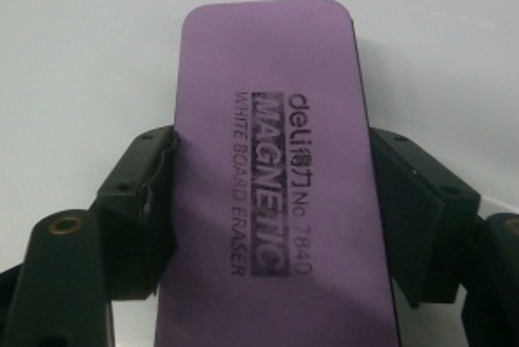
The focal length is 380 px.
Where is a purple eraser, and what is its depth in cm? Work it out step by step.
Position in the image: (276, 281)
Opposite edges: (175, 173), (371, 173)
Apparent span = 371 - 175 = 196 px
Real span ≈ 4.3 cm
Depth = focal length · real span / apparent span = 380 · 4.3 / 196 = 8.3 cm
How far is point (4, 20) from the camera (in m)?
0.191
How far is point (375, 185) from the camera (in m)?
0.081
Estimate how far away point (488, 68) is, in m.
0.124
